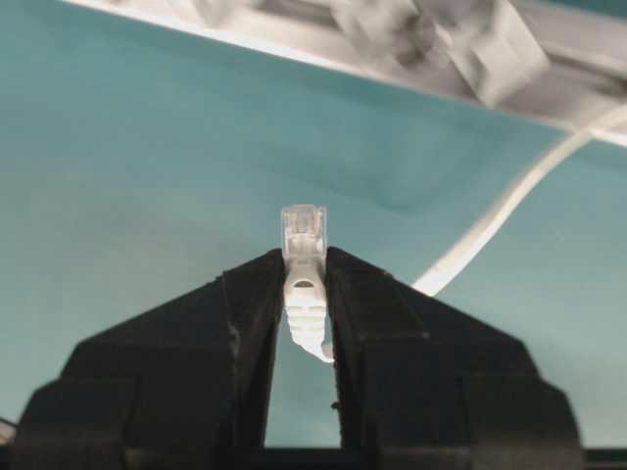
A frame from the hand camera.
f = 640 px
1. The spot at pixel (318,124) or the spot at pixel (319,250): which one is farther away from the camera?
spot at pixel (318,124)
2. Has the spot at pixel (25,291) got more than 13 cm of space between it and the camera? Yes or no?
yes
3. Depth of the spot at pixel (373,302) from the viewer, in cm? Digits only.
10.6
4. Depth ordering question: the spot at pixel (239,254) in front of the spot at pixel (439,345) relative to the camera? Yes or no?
no
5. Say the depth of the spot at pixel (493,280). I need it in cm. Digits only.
22.2
